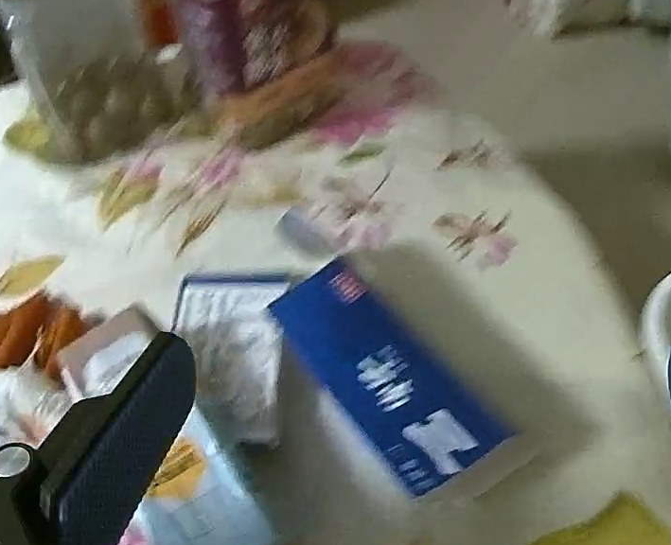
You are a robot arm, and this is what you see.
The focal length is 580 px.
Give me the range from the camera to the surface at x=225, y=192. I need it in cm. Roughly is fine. About 35cm from the camera.
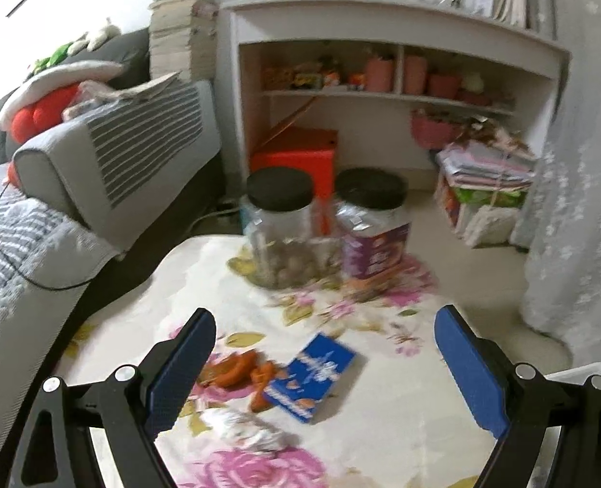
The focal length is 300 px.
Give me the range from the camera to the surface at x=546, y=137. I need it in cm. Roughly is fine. About 64cm from the camera.
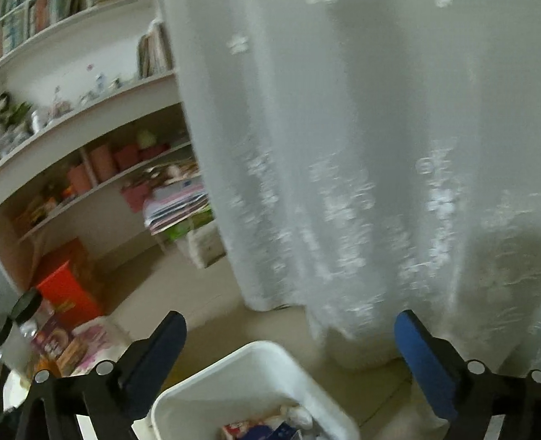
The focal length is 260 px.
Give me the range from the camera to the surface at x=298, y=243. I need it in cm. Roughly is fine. About 42cm from the camera.
